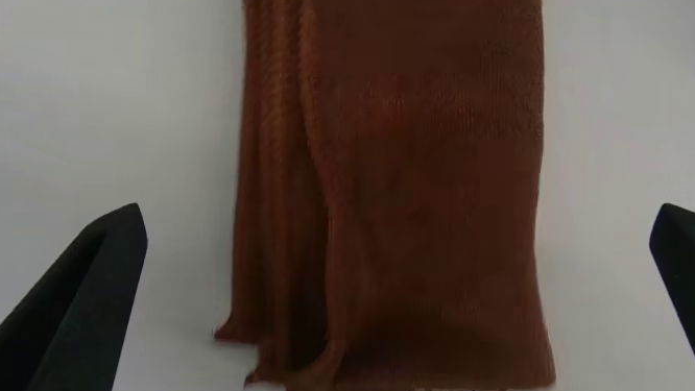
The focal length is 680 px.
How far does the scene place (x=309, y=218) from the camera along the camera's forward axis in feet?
0.66

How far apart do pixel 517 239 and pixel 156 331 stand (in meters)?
0.14

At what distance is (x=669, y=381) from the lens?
0.25 metres

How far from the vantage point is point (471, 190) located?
20.0cm

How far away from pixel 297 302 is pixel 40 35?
140 mm

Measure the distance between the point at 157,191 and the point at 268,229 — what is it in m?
0.06

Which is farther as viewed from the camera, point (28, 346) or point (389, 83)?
point (389, 83)

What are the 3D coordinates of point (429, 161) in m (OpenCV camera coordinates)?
(0.024, -0.010, 0.199)

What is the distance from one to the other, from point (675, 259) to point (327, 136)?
107 millimetres

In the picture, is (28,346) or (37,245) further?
(37,245)

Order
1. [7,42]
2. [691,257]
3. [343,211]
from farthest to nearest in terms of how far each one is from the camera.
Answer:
[7,42]
[343,211]
[691,257]

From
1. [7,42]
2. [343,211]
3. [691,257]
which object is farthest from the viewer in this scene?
[7,42]

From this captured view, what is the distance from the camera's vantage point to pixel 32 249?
0.811 ft

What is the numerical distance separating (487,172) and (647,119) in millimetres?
89

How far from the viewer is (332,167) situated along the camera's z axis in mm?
195

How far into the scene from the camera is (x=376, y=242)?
197mm

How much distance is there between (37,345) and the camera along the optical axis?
8.5 cm

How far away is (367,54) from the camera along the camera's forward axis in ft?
0.67

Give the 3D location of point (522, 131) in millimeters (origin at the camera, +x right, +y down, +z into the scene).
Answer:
(52, -19, 203)

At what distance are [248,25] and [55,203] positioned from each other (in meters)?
0.10

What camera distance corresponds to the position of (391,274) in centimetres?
19.7

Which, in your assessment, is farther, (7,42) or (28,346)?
(7,42)

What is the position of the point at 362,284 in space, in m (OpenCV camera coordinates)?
(0.004, 0.026, 0.195)
